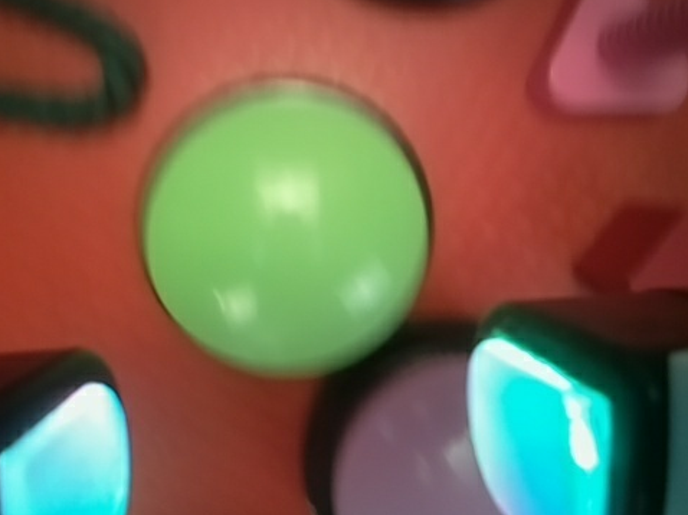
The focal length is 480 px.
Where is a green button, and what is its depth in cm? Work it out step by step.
Location: (285, 217)
Edges: (187, 129), (390, 332)
Size in pixels = sqrt((390 - 187)**2 + (332 - 129)**2) = 287 px
Actual size ~ 7.3 cm
Depth = focal length * actual size / size in pixels = 480 * 7.3 / 287 = 12.2 cm
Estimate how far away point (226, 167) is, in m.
0.118
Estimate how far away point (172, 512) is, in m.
0.151
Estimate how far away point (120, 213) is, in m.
0.150
